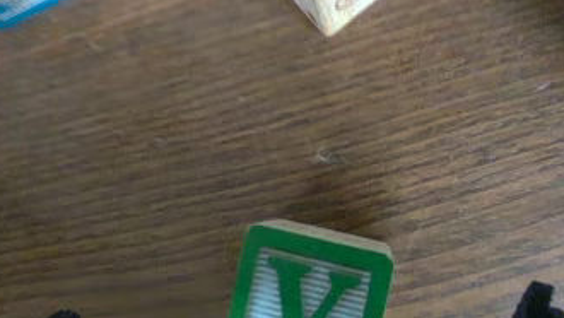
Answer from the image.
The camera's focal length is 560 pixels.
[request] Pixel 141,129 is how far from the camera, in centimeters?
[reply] It's roughly 15.1 centimeters from the lens.
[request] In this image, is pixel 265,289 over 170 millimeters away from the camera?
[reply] no
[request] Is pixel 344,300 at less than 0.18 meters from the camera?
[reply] yes
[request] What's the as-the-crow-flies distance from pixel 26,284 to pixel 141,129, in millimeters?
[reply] I get 53 millimeters.
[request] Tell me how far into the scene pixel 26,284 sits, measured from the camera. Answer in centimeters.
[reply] It's 15.2 centimeters away.
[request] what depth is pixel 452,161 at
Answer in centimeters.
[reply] The camera is 13.8 centimeters from pixel 452,161.
